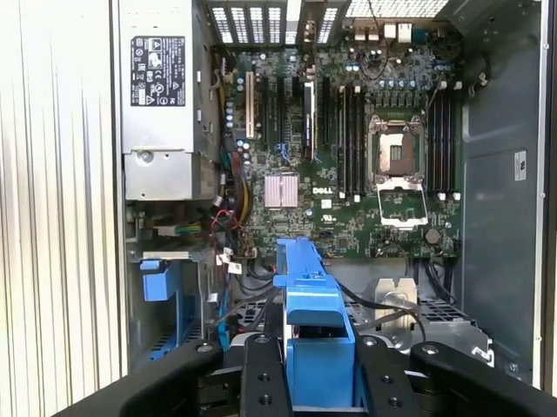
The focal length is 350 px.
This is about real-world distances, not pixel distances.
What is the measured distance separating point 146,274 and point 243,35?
1.018 feet

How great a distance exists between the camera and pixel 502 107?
389mm

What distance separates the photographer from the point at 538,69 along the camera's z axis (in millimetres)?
328

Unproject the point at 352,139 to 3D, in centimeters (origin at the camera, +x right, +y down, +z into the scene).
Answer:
(10.0, -10.0, 46.4)

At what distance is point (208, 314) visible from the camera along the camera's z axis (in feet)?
1.235

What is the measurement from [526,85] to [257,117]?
304 millimetres

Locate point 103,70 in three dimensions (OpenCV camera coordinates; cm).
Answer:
(-24.9, -20.4, 48.6)

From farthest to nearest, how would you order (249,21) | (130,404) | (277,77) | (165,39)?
(277,77), (249,21), (165,39), (130,404)

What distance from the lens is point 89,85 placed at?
1.594ft

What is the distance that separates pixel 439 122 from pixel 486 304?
0.244 meters

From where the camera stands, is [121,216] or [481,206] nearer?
[121,216]

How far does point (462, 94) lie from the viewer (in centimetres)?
46.3

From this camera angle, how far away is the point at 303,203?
0.472 m

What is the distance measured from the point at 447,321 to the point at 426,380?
0.352 m

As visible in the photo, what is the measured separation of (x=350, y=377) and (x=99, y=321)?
29.1 centimetres

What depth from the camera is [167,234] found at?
384 mm

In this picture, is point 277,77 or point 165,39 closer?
point 165,39

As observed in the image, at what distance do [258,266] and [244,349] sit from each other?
38.1 cm

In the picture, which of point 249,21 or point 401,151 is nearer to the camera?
point 249,21

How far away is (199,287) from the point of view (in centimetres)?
33.8

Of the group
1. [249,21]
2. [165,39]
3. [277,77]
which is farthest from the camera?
[277,77]

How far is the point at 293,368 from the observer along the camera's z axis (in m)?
0.107

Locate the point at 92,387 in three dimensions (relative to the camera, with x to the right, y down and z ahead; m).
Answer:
(-0.271, 0.255, 0.498)
